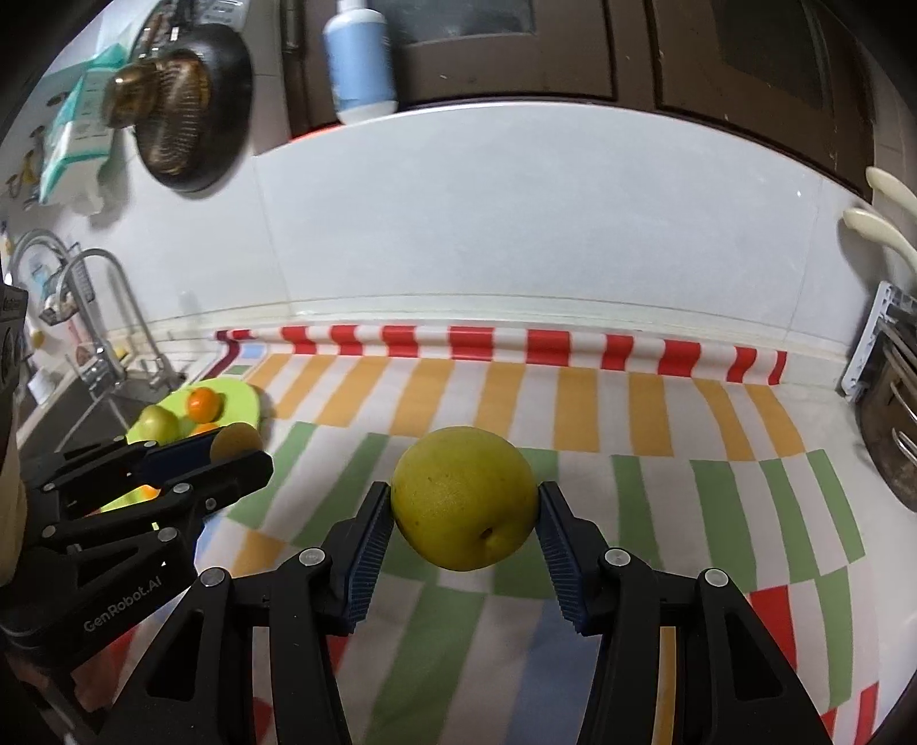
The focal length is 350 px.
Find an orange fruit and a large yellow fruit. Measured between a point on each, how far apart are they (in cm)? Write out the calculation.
Orange fruit: pixel (205, 404), depth ~ 29.4 cm
Large yellow fruit: pixel (463, 490), depth ~ 9.8 cm
Gap in the image plane ~ 26.7 cm
Depth gap = 29.4 - 9.8 = 19.6 cm
Straight-line distance = sqrt(gap in the image plane**2 + depth gap**2) = sqrt(26.7**2 + 19.6**2) = 33.1 cm
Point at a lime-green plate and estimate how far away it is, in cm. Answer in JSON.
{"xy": [240, 399], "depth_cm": 31.4}
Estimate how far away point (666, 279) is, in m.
0.281
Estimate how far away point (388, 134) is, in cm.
24.6
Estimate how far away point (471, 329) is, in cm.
33.3
